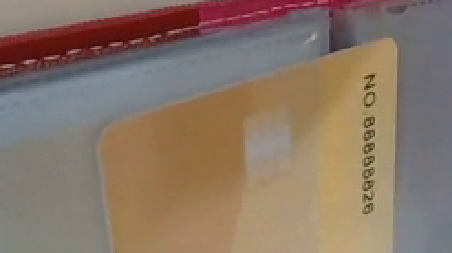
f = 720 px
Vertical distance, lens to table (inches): 3.4
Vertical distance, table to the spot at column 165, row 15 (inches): 0.0
